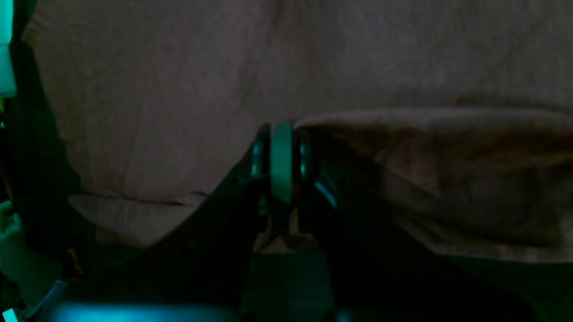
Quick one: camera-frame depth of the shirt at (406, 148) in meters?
0.111
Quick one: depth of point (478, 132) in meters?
0.095
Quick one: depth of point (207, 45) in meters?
0.175
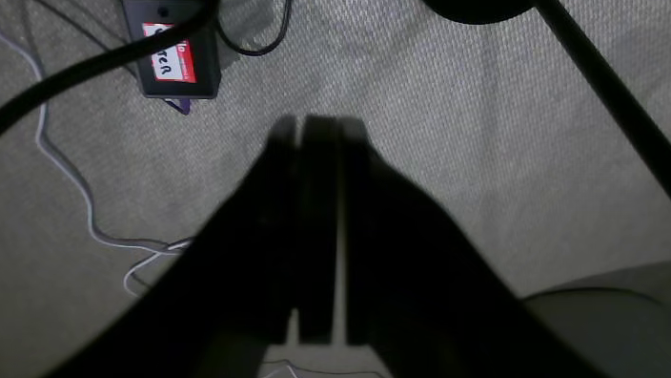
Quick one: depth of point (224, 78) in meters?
0.720
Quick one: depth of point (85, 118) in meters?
0.746
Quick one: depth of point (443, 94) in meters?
0.755
